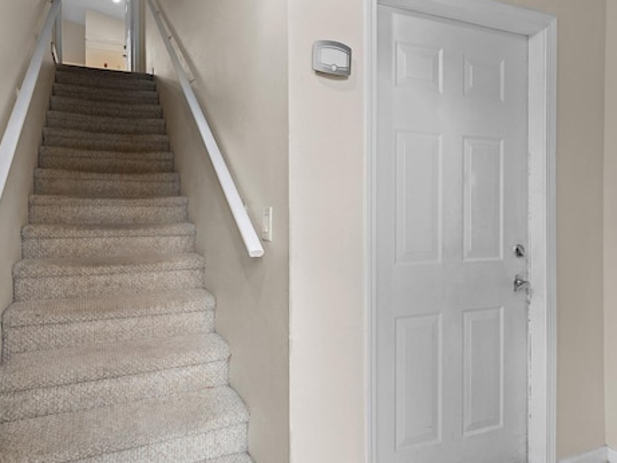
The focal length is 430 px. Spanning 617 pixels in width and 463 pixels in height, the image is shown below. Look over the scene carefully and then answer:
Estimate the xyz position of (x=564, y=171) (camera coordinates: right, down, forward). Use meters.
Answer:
(1.22, -0.29, 2.24)

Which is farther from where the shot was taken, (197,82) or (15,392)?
(197,82)

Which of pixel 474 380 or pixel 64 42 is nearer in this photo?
pixel 474 380

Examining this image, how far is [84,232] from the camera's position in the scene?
2391 mm

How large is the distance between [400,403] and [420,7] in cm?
164

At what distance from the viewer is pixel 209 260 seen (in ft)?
7.77

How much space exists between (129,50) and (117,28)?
9.24 feet

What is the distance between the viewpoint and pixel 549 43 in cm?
214

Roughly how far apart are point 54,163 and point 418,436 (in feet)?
9.28

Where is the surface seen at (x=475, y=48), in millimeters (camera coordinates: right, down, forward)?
(751, -835, 2042)

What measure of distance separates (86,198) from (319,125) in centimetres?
191

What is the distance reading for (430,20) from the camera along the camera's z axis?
1.90 m

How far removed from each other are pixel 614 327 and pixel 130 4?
550cm

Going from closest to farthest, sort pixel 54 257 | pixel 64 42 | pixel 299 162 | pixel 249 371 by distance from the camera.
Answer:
1. pixel 299 162
2. pixel 249 371
3. pixel 54 257
4. pixel 64 42

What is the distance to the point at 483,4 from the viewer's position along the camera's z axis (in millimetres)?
1912

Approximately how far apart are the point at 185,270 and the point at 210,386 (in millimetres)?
685

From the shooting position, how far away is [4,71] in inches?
68.9

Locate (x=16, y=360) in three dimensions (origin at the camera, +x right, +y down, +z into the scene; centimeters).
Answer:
(-127, 56, 178)

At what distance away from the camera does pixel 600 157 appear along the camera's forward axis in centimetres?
236

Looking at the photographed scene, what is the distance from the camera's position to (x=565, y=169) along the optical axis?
2.24m

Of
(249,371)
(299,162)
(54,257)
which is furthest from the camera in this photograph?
(54,257)

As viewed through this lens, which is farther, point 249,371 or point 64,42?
point 64,42

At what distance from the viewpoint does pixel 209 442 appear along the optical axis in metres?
1.77
